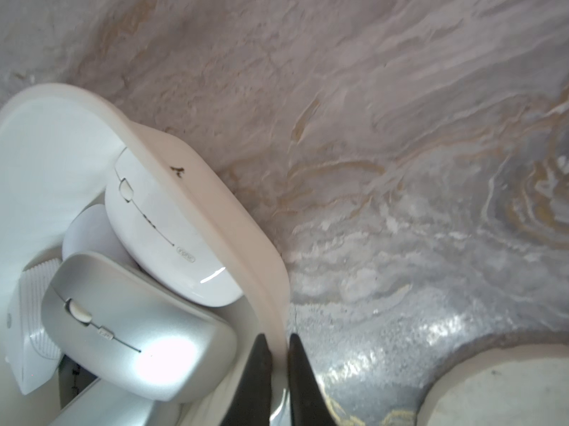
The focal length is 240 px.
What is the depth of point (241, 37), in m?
0.136
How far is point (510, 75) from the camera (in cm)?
10.8
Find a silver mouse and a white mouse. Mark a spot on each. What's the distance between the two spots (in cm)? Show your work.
Silver mouse: at (136, 324), depth ≈ 12.1 cm
White mouse: at (166, 236), depth ≈ 12.4 cm
Offset in the image plane ≈ 4.4 cm
Depth offset = 12.4 - 12.1 = 0.3 cm
Straight-line distance = √(offset in the image plane² + depth offset²) = √(4.4² + 0.3²) = 4.4 cm
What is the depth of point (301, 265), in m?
0.147
